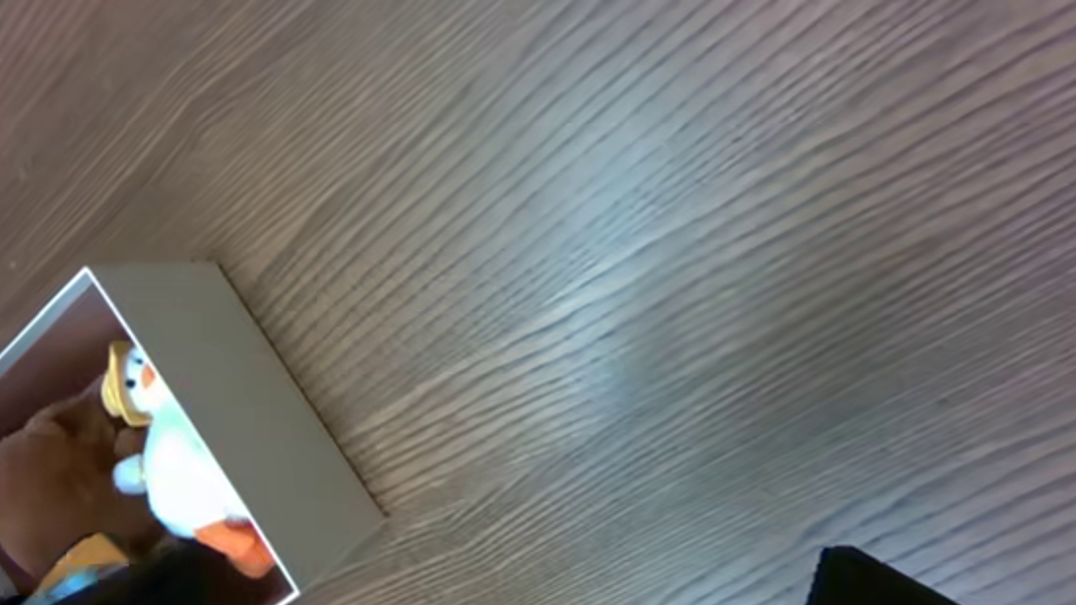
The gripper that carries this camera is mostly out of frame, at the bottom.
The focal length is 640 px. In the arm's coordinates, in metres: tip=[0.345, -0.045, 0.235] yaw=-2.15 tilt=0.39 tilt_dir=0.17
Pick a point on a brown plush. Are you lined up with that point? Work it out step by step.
Brown plush: at (49, 498)
Where the gripper would land: (628, 350)
Gap right in the picture ≈ -0.320 m
Gap up in the picture ≈ -0.093 m
Picture right, in the arm's axes = (cos(yaw), sin(yaw)) = (cos(-2.15), sin(-2.15)) = (-0.547, -0.837)
Picture up, in the arm's axes = (-sin(yaw), cos(yaw)) = (0.837, -0.547)
Move = gap right · picture right + gap up · picture up = -0.320 · (-0.547, -0.837) + (-0.093) · (0.837, -0.547) = (0.097, 0.319) m
New position = tip + move = (0.345, -0.045) + (0.097, 0.319) = (0.442, 0.274) m
Length of the move = √(0.097² + 0.319²) = 0.333 m
Lined up (within 0.02 m)? 0.333 ≥ 0.02, so no
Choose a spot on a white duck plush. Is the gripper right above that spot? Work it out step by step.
White duck plush: at (173, 470)
Where the gripper would land: (628, 350)
Gap right in the picture ≈ -0.232 m
Gap up in the picture ≈ -0.068 m
Picture right, in the arm's axes = (cos(yaw), sin(yaw)) = (cos(-2.15), sin(-2.15)) = (-0.547, -0.837)
Picture up, in the arm's axes = (-sin(yaw), cos(yaw)) = (0.837, -0.547)
Move = gap right · picture right + gap up · picture up = -0.232 · (-0.547, -0.837) + (-0.068) · (0.837, -0.547) = (0.070, 0.231) m
New position = tip + move = (0.345, -0.045) + (0.070, 0.231) = (0.415, 0.186) m
Length of the move = √(0.070² + 0.231²) = 0.241 m
Lined up (within 0.02 m)? 0.241 ≥ 0.02, so no
